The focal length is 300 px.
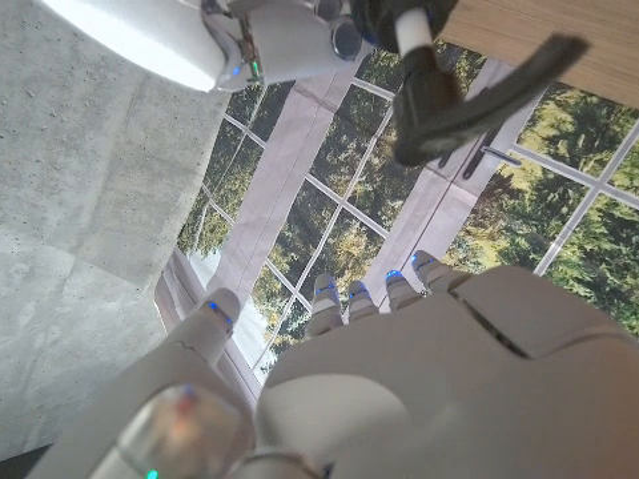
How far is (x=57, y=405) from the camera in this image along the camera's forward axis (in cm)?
110.6

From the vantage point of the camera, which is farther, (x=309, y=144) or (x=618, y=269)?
(x=309, y=144)

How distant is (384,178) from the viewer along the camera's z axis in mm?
533

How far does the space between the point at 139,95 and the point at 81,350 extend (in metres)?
0.772

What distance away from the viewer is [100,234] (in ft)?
2.915

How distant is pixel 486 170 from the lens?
42.1 centimetres

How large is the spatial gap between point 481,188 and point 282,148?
45.1 centimetres

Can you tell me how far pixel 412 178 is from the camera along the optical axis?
1.630 ft

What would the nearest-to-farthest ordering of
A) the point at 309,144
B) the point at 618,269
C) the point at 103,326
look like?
the point at 618,269 < the point at 309,144 < the point at 103,326

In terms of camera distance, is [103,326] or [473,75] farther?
[103,326]

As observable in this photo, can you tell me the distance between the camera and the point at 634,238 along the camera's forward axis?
1.018 ft

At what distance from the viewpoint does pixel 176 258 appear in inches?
38.58

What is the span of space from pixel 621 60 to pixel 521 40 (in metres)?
0.114

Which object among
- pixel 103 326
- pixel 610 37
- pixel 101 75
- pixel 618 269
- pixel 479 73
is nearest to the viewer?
pixel 610 37

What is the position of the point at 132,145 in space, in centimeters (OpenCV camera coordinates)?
(-46.5, -21.7, 82.1)

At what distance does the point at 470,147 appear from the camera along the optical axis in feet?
1.445

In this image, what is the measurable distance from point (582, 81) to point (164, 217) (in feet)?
3.357

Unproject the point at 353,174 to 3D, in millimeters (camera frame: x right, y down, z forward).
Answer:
(70, -115, 577)

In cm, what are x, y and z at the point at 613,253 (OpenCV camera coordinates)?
(35.6, 1.5, 32.0)

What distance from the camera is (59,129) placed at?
2.360 ft

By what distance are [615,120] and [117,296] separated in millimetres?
1247

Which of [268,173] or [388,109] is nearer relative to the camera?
[388,109]

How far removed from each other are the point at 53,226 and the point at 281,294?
0.599m
